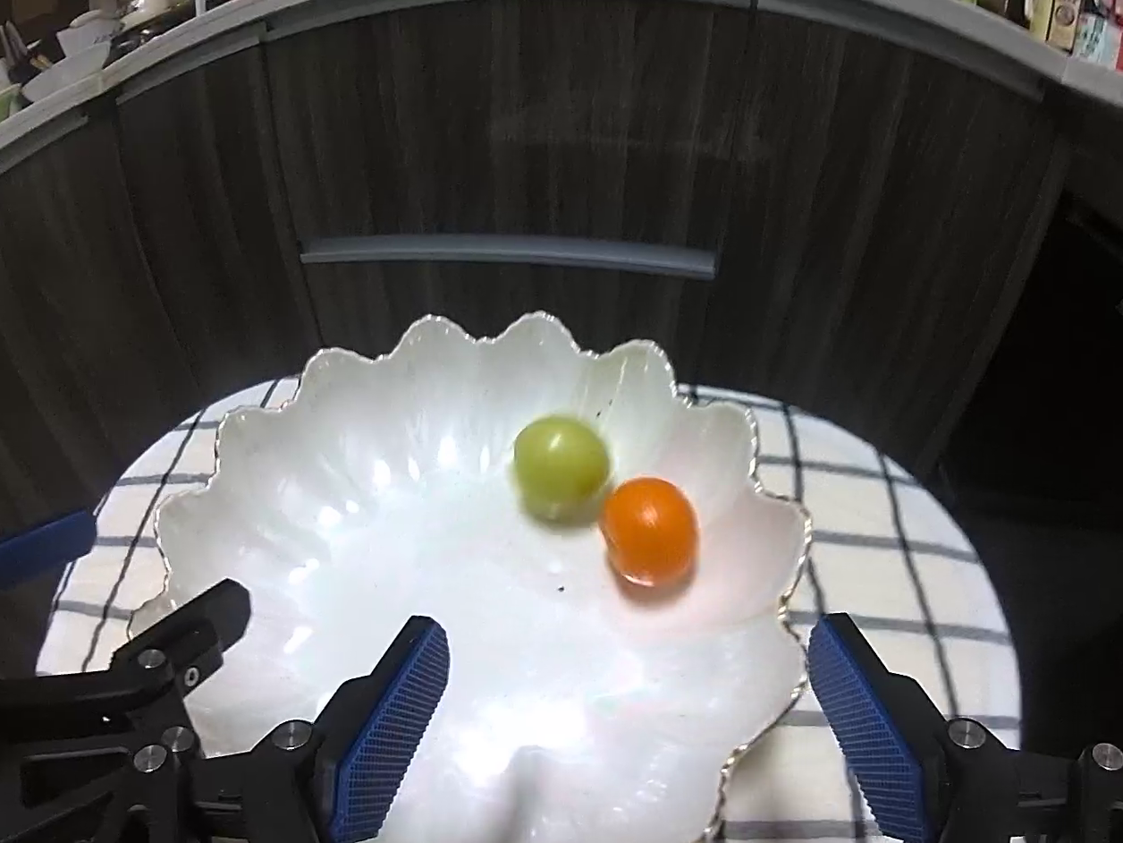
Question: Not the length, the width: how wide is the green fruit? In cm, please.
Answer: 4 cm.

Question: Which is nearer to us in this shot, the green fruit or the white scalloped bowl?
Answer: The white scalloped bowl.

